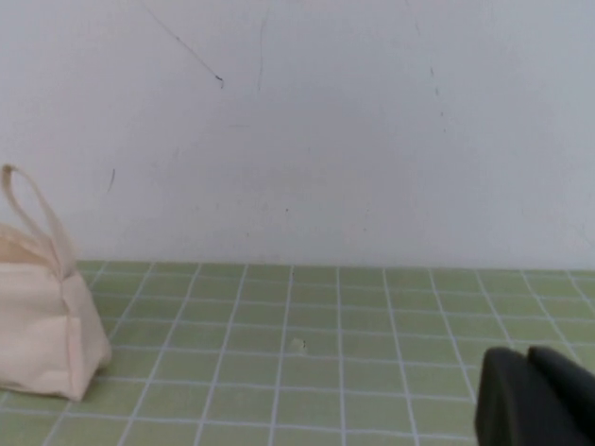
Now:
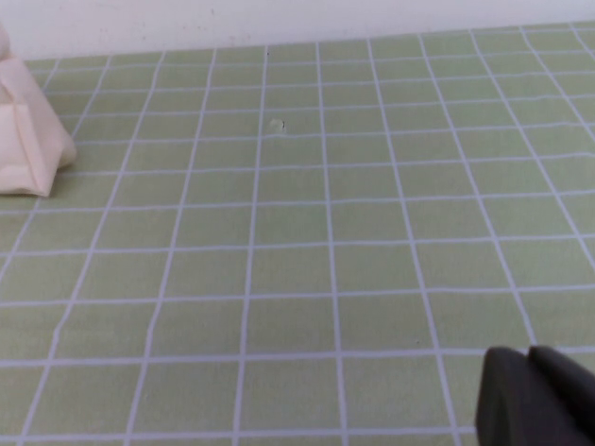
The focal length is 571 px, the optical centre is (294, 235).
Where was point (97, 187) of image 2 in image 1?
[125, 394]
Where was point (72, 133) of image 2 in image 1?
[109, 337]
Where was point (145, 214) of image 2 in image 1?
[168, 427]
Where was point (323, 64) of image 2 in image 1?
[343, 288]
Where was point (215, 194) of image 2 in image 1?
[236, 411]
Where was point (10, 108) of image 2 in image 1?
[64, 319]
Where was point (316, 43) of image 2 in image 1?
[337, 267]
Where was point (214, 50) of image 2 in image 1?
[246, 265]
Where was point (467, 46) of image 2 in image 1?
[473, 284]
